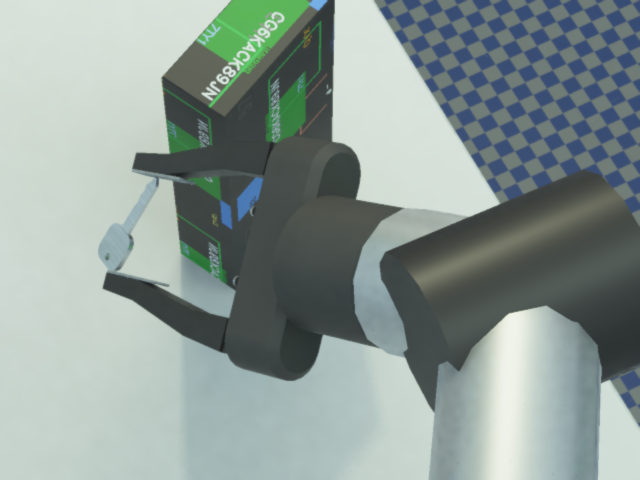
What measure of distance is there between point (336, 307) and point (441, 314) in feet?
0.331

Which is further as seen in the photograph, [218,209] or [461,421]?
[218,209]

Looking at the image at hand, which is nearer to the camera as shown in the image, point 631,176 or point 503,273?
point 503,273

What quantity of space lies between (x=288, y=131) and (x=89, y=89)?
18.9cm

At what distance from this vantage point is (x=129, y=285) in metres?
1.135

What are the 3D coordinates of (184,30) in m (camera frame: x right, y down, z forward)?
(-0.082, -0.127, 1.374)

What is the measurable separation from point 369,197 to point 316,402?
13.3 cm

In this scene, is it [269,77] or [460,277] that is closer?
[460,277]

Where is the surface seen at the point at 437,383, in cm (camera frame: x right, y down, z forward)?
(4.8, 5.8, 92.3)

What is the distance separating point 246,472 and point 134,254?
0.149 m

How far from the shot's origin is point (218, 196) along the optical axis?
1.201m

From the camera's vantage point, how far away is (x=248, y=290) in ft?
3.456

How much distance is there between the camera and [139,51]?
1.367 metres

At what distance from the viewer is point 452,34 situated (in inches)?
84.96

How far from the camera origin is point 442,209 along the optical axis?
1319mm

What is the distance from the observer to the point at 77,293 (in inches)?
50.92

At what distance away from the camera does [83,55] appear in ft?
4.480
